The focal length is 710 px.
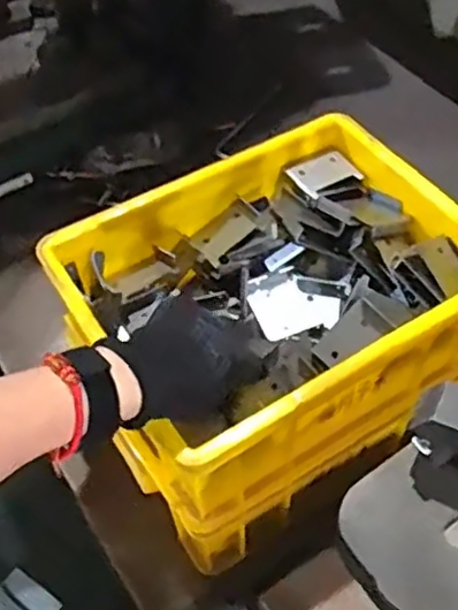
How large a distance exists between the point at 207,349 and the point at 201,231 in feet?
0.750

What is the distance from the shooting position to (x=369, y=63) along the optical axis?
45.08 inches

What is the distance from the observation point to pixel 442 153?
113.6 cm

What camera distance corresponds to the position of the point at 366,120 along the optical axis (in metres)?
1.164

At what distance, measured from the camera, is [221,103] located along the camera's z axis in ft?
3.719

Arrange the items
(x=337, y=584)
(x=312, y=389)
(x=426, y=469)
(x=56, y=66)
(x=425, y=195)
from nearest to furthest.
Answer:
(x=426, y=469) < (x=312, y=389) < (x=337, y=584) < (x=425, y=195) < (x=56, y=66)

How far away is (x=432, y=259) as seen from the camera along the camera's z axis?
625 millimetres

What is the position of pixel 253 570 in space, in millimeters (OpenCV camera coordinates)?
(23, 246, 652)

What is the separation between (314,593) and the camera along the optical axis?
59.1cm

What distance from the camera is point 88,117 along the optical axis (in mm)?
1072

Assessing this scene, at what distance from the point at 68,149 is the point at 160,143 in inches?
5.34

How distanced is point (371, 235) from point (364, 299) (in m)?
0.068

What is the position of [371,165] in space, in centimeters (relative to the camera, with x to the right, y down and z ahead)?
(13.9, -13.6, 69.7)

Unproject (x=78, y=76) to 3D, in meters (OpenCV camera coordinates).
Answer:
(-0.213, -0.325, 1.045)

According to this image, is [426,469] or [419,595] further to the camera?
[426,469]

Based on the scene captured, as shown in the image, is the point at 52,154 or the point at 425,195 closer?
the point at 425,195

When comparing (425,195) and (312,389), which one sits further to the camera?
(425,195)

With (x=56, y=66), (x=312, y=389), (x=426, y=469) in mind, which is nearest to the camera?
(x=426, y=469)

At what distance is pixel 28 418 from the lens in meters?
0.413

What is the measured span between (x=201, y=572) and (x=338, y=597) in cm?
13.4

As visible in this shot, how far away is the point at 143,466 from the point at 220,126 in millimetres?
633

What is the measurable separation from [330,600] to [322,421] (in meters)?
0.149

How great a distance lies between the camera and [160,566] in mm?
676
